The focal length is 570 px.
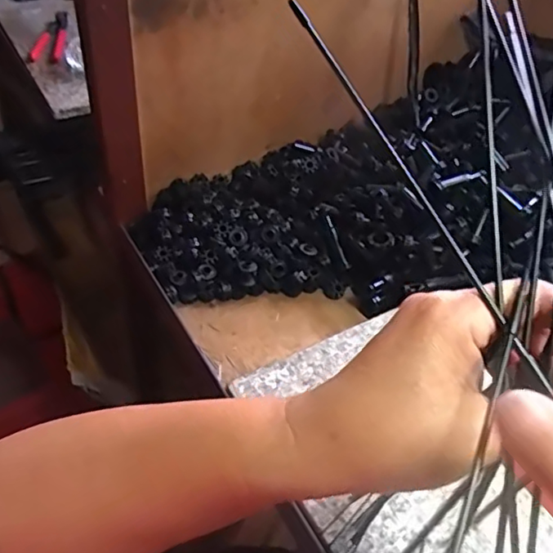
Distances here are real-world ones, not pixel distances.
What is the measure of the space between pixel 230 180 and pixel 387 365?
0.481 meters

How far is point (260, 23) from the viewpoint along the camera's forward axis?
0.558 m

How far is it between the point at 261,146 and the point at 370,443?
1.681ft

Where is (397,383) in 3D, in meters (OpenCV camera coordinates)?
(0.045, 0.040, 0.218)

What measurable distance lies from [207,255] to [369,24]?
1.087 ft

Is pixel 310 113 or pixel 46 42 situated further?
pixel 46 42

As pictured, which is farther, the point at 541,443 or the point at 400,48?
the point at 400,48

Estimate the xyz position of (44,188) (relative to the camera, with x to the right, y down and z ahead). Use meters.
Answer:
(-0.468, -0.178, 1.101)

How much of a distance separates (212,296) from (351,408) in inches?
14.51

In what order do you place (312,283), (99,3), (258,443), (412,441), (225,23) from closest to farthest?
(412,441), (258,443), (99,3), (225,23), (312,283)

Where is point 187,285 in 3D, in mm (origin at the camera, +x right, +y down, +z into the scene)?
(-91, 9, 569)

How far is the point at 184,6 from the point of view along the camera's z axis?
0.501 metres

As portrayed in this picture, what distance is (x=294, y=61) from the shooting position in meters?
0.615

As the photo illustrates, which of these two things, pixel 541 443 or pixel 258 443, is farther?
pixel 258 443

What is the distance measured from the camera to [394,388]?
0.714 feet

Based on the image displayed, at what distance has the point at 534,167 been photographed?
25.70 inches

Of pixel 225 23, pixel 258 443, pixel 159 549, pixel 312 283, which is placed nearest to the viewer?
pixel 258 443

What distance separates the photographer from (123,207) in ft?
2.045

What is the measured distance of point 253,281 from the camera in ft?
1.885

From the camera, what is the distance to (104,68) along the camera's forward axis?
1.731 feet

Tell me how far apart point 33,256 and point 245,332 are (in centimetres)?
61.3

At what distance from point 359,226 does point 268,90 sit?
0.605 ft

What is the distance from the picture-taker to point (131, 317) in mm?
987
